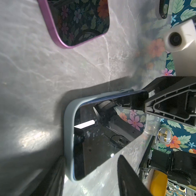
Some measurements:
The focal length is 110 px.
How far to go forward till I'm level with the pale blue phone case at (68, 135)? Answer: Close to 8 millimetres.
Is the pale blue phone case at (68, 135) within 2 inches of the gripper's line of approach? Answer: yes
